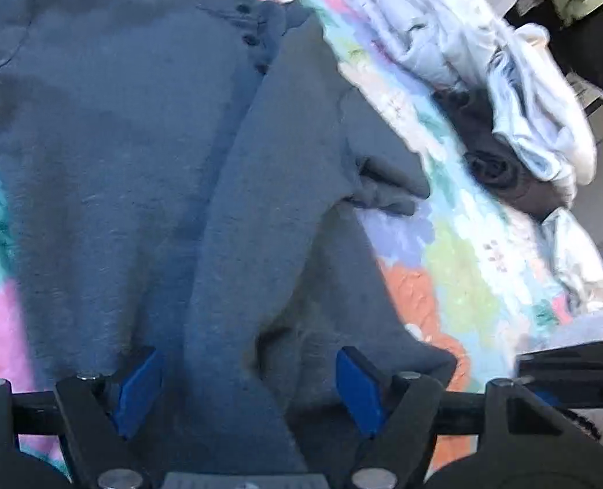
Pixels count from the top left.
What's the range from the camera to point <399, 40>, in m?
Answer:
0.610
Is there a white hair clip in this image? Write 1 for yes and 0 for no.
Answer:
0
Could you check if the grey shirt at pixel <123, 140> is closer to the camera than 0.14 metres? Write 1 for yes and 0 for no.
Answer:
0
